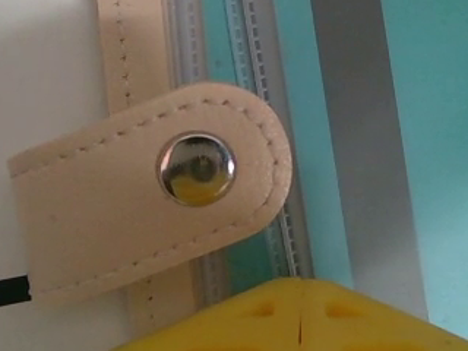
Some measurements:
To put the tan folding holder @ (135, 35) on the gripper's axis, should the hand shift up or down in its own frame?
The gripper should go up.

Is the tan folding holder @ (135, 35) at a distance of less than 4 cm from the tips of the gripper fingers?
No.

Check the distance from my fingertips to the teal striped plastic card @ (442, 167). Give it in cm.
Something like 3.4 cm.

